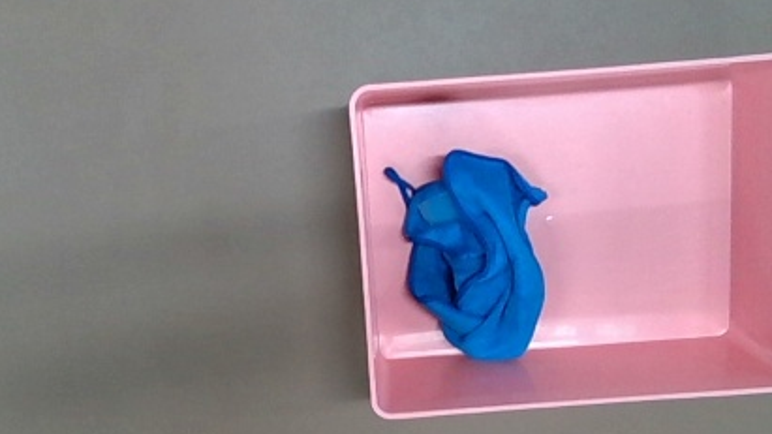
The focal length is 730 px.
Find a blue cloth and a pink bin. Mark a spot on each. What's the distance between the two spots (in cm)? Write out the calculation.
Blue cloth: pixel (476, 273), depth ~ 58.0 cm
Pink bin: pixel (675, 230), depth ~ 60.4 cm
Offset across the image ~ 17.5 cm
Depth offset = 60.4 - 58.0 = 2.4 cm
Total distance = sqrt(offset across the image**2 + depth offset**2) = sqrt(17.5**2 + 2.4**2) = 17.7 cm
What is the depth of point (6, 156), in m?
0.612
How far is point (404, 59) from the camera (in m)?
0.590
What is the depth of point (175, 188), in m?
0.613
